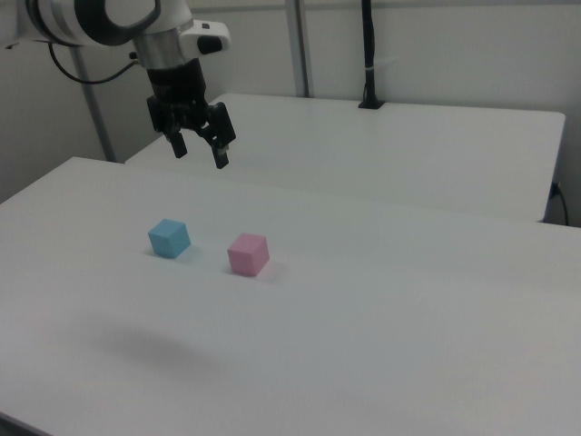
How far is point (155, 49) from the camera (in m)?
0.728
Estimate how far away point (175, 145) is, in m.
0.883
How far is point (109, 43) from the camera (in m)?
0.655
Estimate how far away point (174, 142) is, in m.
0.879
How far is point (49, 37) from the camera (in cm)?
69.1
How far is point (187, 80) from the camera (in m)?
0.767
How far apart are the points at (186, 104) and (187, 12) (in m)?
0.129
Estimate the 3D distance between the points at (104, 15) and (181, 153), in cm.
29.9
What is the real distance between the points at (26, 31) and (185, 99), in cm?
21.3
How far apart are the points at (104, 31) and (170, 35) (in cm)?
10.4
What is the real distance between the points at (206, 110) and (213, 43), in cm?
9.6
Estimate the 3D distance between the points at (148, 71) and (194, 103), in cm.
7.8
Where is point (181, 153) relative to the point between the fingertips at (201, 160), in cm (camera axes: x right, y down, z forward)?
-3.7, -1.2, 1.9
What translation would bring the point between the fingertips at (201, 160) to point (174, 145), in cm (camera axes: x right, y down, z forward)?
-4.4, -2.4, 0.4
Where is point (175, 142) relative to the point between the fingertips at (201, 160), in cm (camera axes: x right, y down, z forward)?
-4.3, -2.9, 0.4
